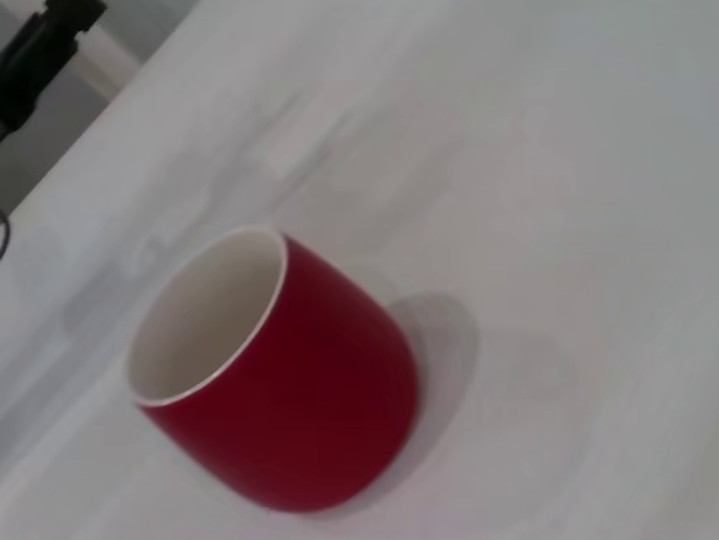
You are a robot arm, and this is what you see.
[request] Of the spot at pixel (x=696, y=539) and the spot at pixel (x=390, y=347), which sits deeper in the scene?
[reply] spot at pixel (x=390, y=347)
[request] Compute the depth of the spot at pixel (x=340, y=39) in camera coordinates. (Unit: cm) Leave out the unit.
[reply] 57.0
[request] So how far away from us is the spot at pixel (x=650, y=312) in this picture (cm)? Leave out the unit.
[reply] 29.5
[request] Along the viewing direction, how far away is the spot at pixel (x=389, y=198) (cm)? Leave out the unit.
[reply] 42.7
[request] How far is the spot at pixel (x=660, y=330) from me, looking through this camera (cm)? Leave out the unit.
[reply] 28.9
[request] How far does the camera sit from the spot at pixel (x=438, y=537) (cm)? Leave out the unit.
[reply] 29.4
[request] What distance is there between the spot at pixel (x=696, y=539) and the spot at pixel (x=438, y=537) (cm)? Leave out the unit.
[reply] 8.4
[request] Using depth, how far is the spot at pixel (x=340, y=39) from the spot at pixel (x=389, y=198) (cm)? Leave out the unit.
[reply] 18.4
